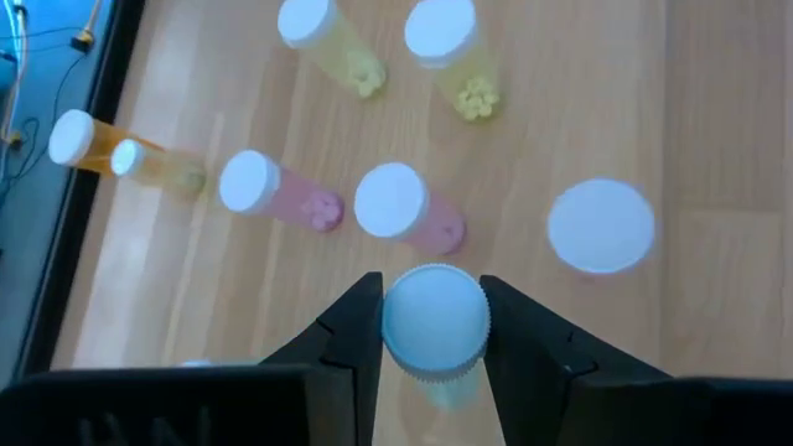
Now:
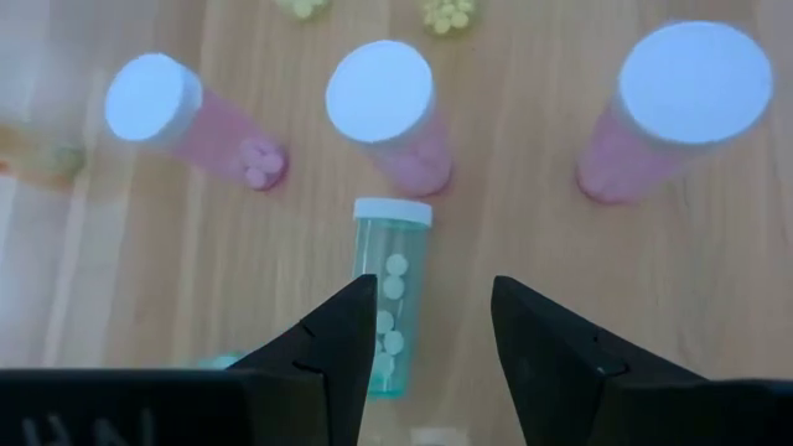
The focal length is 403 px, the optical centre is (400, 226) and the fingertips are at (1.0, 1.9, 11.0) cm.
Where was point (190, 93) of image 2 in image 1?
[271, 179]
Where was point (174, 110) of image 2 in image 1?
[260, 192]
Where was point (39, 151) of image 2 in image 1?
[177, 174]
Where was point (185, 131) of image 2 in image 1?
[268, 204]
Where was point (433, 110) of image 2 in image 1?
[427, 212]
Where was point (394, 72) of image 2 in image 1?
[399, 188]
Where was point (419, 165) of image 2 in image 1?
[436, 233]
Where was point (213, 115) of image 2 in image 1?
[287, 189]
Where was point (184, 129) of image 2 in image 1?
[267, 203]
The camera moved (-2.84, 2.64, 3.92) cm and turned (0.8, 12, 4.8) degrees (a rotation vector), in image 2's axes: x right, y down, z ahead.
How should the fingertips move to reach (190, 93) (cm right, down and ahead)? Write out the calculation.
Match in image 1: (271, 179)
Lens distortion: small
Without the rotation = (271, 179) rotated by (-0.8, -12, -4.8) degrees = (166, 196)
Disparity in y = 196 - 93 = 103 px
Pixels from centre = 196 - 226 = -30 px
Depth = (focal length × move down - pixels from centre × move ahead) / disparity = (403 × 2.64 - (-30) × 3.92) / 103 = (1063.92 - (-117.6)) / 103 = 1181.52 / 103 = 11.5 cm
Right of the camera = (x - centre x) × depth / focal length = (190 - 400) × 11.5 / 403 = -6.0 cm
Down from the camera = (y - centre y) × depth / focal length = (93 - 226) × 11.5 / 403 = -3.8 cm
Offset = (right, down, depth) - fingertips = (-6.0, -3.8, 11.5) - (1.0, 1.9, 11.0) = (-7.0, -5.7, 0.5) cm
Between the fingers? no
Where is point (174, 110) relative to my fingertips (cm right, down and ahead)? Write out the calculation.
Match in image 1: (260, 192)
Lens distortion: small
Without the rotation = (260, 192) rotated by (-0.8, -12, -4.8) degrees = (154, 211)
Disparity in y = 211 - 110 = 101 px
Pixels from centre = 211 - 226 = -15 px
Depth = (focal length × move down - pixels from centre × move ahead) / disparity = (403 × 2.64 - (-15) × 3.92) / 101 = (1063.92 - (-58.8)) / 101 = 1122.72 / 101 = 11.1 cm
Right of the camera = (x - centre x) × depth / focal length = (174 - 400) × 11.1 / 403 = -6.2 cm
Down from the camera = (y - centre y) × depth / focal length = (110 - 226) × 11.1 / 403 = -3.2 cm
Offset = (right, down, depth) - fingertips = (-6.2, -3.2, 11.1) - (1.0, 1.9, 11.0) = (-7.2, -5.1, 0.1) cm
Between the fingers? no
